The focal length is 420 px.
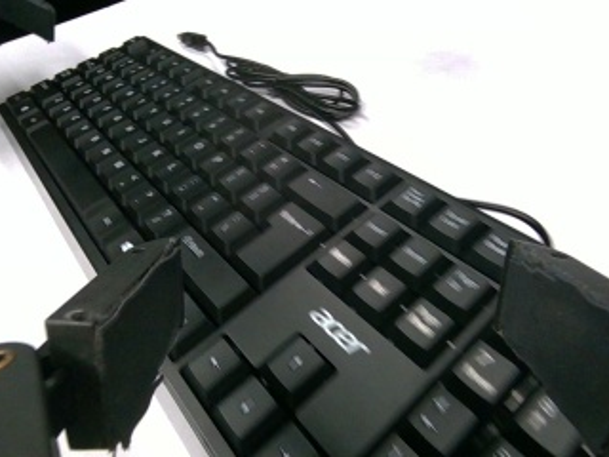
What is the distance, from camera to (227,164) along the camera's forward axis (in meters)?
0.204

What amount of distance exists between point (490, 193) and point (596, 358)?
0.438 ft

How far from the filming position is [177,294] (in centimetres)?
7.9

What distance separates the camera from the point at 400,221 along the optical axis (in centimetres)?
16.6

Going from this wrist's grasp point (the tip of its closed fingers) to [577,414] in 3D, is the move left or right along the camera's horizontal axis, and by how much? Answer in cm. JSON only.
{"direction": "right", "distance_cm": 3.7}

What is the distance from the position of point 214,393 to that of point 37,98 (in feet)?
0.925

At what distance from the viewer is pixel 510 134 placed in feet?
0.702

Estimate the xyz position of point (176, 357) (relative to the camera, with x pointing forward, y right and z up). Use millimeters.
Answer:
(141, -44, -44)

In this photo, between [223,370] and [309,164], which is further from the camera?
[309,164]

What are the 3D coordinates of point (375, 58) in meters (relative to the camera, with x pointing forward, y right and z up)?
(0.298, 0.051, 0.122)

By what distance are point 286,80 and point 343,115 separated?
0.054 m

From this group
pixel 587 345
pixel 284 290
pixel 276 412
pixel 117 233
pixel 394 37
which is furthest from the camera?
pixel 394 37

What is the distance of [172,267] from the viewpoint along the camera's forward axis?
0.254 feet

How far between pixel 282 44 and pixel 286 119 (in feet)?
0.475

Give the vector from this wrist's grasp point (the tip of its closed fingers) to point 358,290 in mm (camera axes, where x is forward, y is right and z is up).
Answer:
(31, 12, -15)

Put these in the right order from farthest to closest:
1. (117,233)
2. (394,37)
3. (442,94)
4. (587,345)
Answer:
1. (394,37)
2. (442,94)
3. (117,233)
4. (587,345)

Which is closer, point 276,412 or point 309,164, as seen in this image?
point 276,412

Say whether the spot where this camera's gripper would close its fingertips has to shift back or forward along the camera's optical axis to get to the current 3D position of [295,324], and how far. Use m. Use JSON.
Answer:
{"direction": "forward", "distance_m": 0.029}

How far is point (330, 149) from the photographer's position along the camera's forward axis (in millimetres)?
199

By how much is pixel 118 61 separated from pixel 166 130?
124 mm

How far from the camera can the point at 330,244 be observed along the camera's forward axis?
0.525 ft

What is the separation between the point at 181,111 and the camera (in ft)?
0.809

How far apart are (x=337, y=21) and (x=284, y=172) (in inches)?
8.81

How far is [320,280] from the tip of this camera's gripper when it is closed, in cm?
4.3

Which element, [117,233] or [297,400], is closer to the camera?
[297,400]

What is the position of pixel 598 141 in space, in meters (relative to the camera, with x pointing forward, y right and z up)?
(0.199, 0.141, 0.042)

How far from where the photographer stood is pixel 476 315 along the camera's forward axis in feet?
0.433
